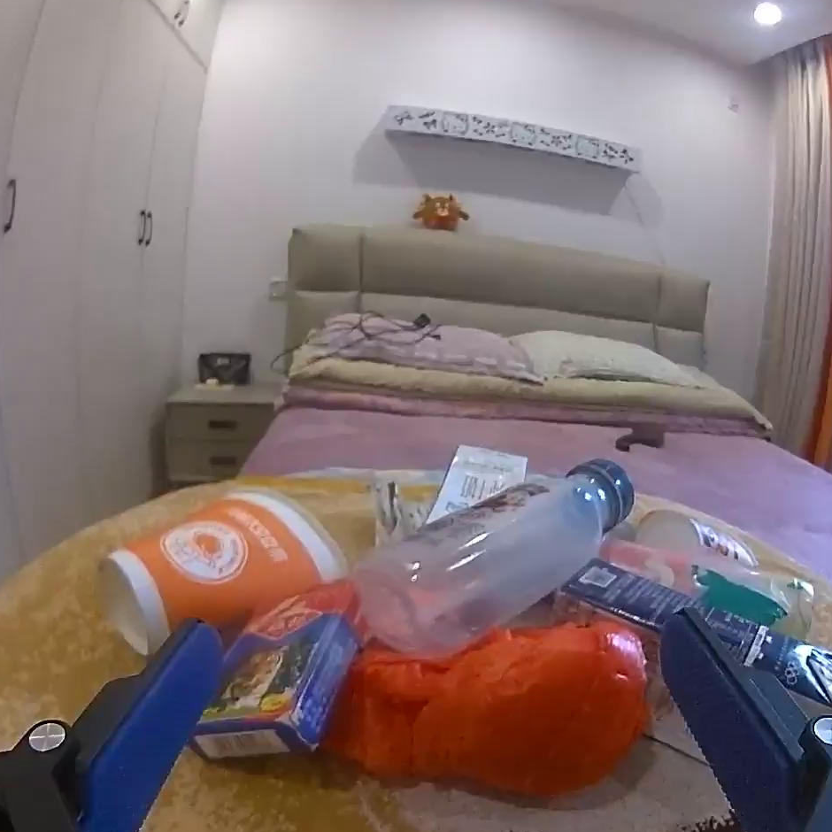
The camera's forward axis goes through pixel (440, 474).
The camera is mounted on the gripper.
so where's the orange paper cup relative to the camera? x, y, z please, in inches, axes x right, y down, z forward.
(-3.8, 1.6, 10.4)
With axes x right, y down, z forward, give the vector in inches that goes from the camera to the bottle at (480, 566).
(0.6, 1.6, 8.6)
